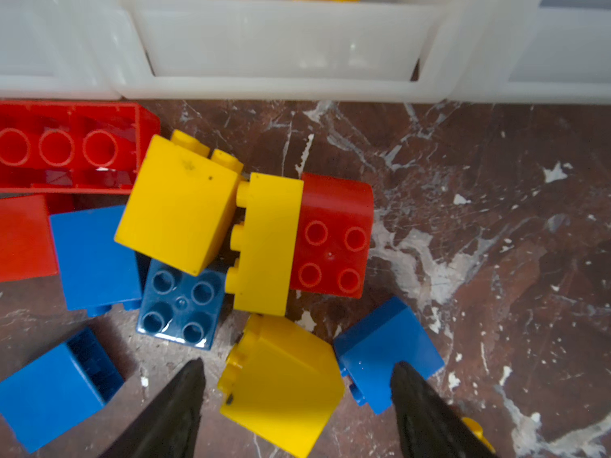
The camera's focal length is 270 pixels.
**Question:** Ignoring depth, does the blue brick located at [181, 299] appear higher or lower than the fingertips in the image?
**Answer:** higher

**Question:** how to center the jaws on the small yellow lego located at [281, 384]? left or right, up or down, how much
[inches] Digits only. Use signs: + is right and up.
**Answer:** (-0.2, -0.5)

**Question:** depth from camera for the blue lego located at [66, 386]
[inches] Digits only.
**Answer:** 4.6

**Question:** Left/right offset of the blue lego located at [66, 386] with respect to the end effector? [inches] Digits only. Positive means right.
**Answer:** -3.8

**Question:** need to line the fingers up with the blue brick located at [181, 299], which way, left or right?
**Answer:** left

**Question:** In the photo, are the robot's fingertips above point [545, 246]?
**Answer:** no

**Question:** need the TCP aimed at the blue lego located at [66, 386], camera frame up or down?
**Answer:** down

